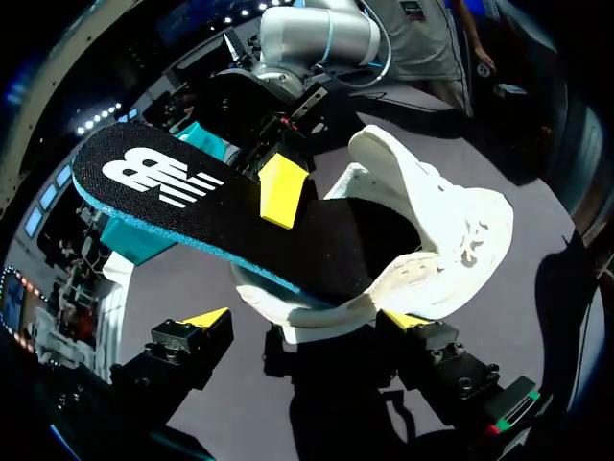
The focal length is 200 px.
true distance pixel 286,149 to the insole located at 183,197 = 7 centimeters
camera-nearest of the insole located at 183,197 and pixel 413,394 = The insole located at 183,197
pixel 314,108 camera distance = 14 centimeters
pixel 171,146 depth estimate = 8 centimeters
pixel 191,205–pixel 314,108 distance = 13 centimeters
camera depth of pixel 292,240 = 11 centimeters
